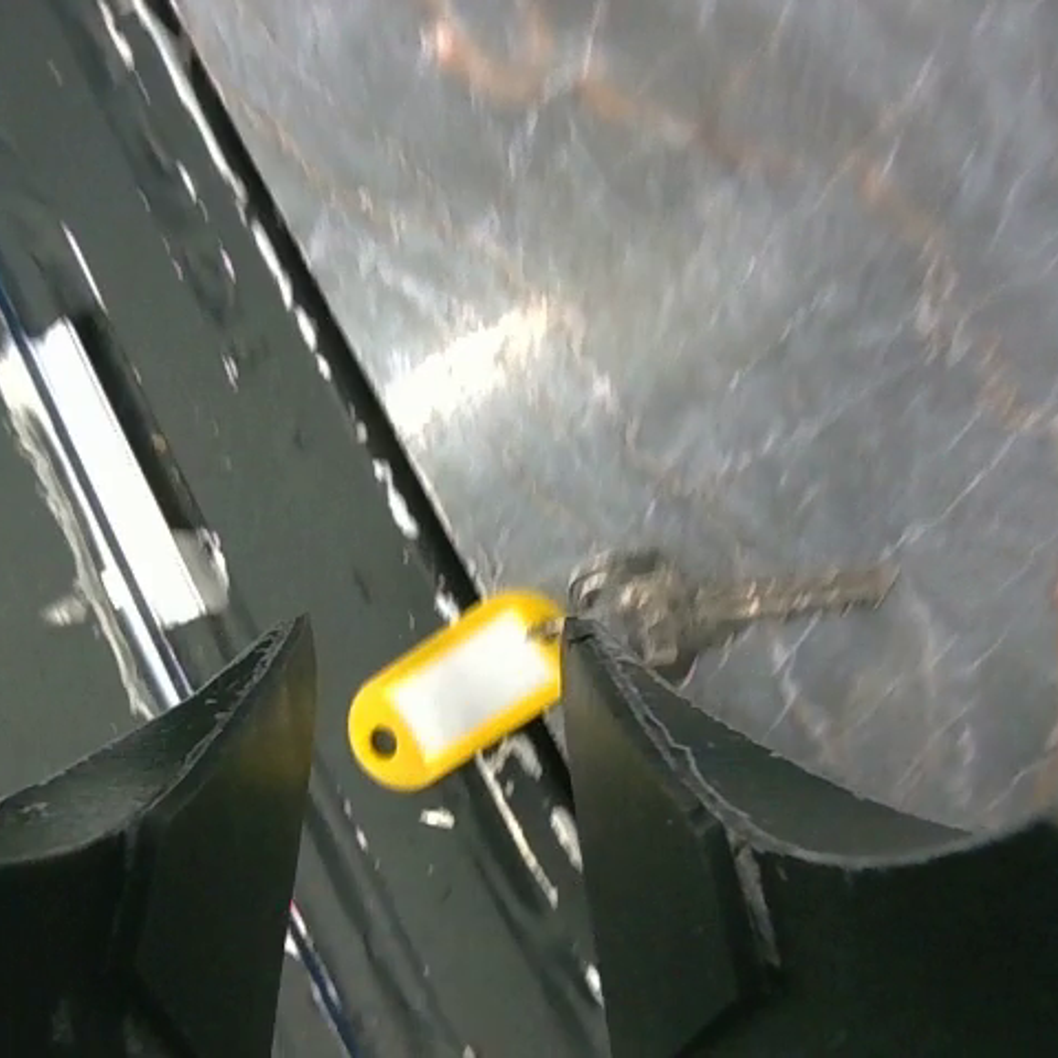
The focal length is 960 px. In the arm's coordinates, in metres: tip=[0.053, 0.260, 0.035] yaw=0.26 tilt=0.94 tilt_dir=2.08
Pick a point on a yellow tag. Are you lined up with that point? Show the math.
Yellow tag: pixel (474, 682)
Spot straight below the gripper: (482, 626)
Error right in the picture ≈ -0.001 m
Error up in the picture ≈ -0.010 m
Picture right, in the arm's axes = (cos(yaw), sin(yaw)) = (cos(0.26), sin(0.26)) = (0.966, 0.257)
Picture up, in the arm's axes = (-sin(yaw), cos(yaw)) = (-0.257, 0.966)
Move = error right × picture right + error up × picture up = -0.001 × (0.966, 0.257) + (-0.010) × (-0.257, 0.966) = (0.002, -0.010) m
Target = tip + move = (0.053, 0.260) + (0.002, -0.010) = (0.055, 0.250) m
Distance to move = √(0.002² + (-0.010)²) = 0.010 m
Lined up (within 0.02 m)? 0.010 < 0.02, so yes
